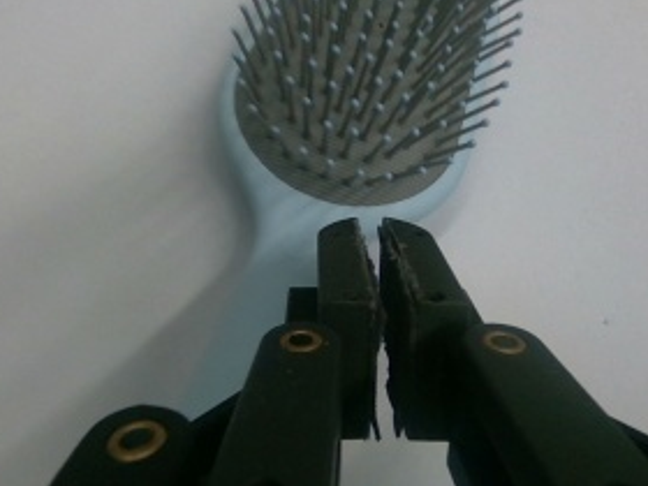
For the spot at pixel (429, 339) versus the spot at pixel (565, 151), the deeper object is the spot at pixel (565, 151).
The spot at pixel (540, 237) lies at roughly 0.149 metres from the camera.
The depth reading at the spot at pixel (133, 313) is 0.128 metres.
